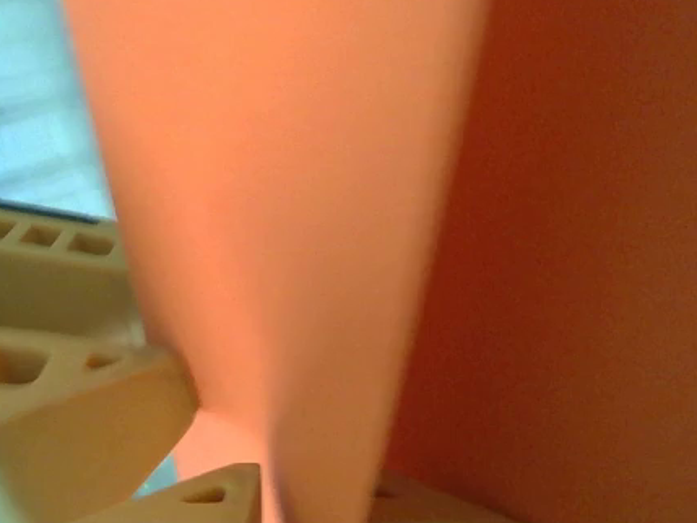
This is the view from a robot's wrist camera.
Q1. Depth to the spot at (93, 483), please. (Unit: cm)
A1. 10.1 centimeters

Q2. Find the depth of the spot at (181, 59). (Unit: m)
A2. 0.076 meters

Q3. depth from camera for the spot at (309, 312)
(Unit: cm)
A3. 6.7 centimeters

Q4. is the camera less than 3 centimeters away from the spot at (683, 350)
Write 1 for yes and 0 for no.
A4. 0

